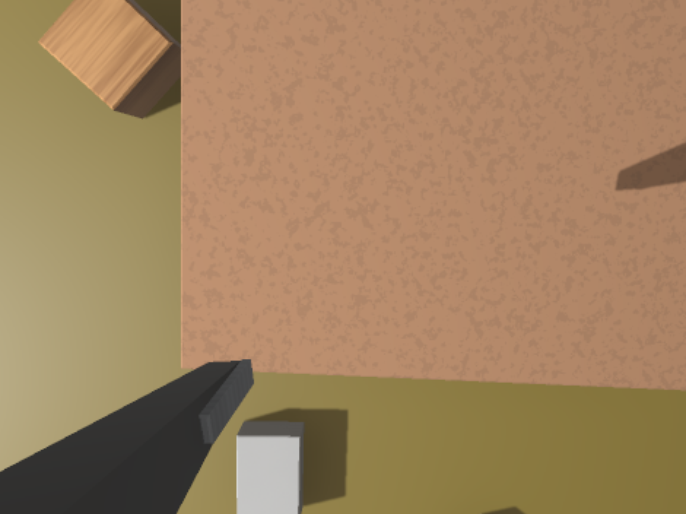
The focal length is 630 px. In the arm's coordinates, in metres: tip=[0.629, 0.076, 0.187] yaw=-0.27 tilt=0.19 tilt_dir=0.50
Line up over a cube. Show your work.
Cube: pixel (116, 48)
Going straight down, the gripper lands at: (446, 290)
Gap right in the picture ≈ -0.112 m
Gap up in the picture ≈ 0.087 m
Picture right, in the arm's axes = (cos(yaw), sin(yaw)) = (cos(-0.27), sin(-0.27)) = (0.964, -0.267)
Picture up, in the arm's axes = (-sin(yaw), cos(yaw)) = (0.267, 0.964)
Move = gap right · picture right + gap up · picture up = -0.112 · (0.964, -0.267) + 0.087 · (0.267, 0.964) = (-0.085, 0.114) m
New position = tip + move = (0.629, 0.076) + (-0.085, 0.114) = (0.544, 0.190) m
Length of the move = √((-0.085)² + 0.114²) = 0.142 m
Lined up before moving (within 0.02 m)? 0.142 ≥ 0.02, so no
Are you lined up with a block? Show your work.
Block: pixel (269, 473)
Going straight down, the gripper lands at: (446, 290)
Gap right in the picture ≈ -0.075 m
Gap up in the picture ≈ -0.086 m
Picture right, in the arm's axes = (cos(yaw), sin(yaw)) = (cos(-0.27), sin(-0.27)) = (0.964, -0.267)
Picture up, in the arm's axes = (-sin(yaw), cos(yaw)) = (0.267, 0.964)
Move = gap right · picture right + gap up · picture up = -0.075 · (0.964, -0.267) + (-0.086) · (0.267, 0.964) = (-0.095, -0.063) m
New position = tip + move = (0.629, 0.076) + (-0.095, -0.063) = (0.534, 0.013) m
Length of the move = √((-0.095)² + (-0.063)²) = 0.114 m
Lined up (within 0.02 m)? 0.114 ≥ 0.02, so no
